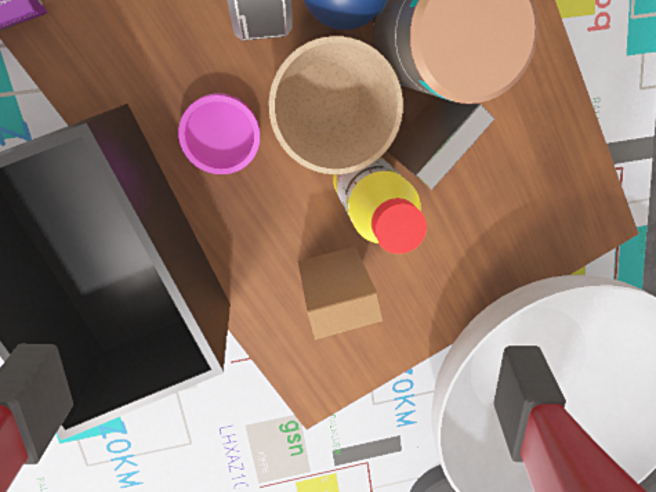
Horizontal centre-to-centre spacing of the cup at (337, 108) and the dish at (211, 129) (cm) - 7.9 centimetres
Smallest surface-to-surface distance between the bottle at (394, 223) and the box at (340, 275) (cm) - 3.4 centimetres
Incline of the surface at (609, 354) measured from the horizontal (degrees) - 33 degrees
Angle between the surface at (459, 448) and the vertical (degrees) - 39 degrees
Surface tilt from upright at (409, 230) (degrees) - 90 degrees
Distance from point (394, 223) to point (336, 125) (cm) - 12.6 centimetres
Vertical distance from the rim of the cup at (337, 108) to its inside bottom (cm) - 6.2 centimetres
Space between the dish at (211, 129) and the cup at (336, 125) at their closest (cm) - 1.6 centimetres
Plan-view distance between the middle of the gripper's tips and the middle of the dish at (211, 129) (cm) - 3.0 centimetres
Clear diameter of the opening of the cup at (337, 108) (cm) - 7.7 centimetres
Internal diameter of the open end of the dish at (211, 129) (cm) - 4.7 centimetres
